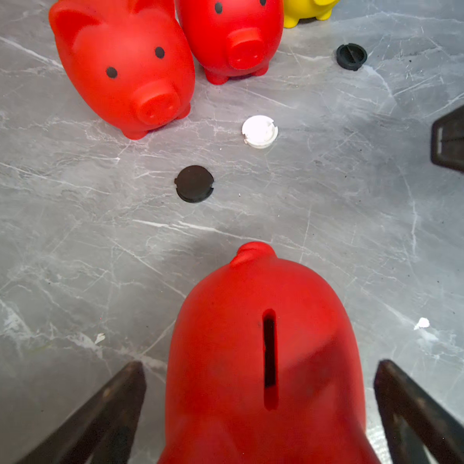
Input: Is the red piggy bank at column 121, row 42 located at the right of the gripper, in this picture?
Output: No.
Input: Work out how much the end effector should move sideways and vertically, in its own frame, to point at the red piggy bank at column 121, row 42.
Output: Left by 9.8 cm, up by 11.4 cm.
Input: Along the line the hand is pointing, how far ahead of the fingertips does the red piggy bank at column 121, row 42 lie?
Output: 15.4 cm.
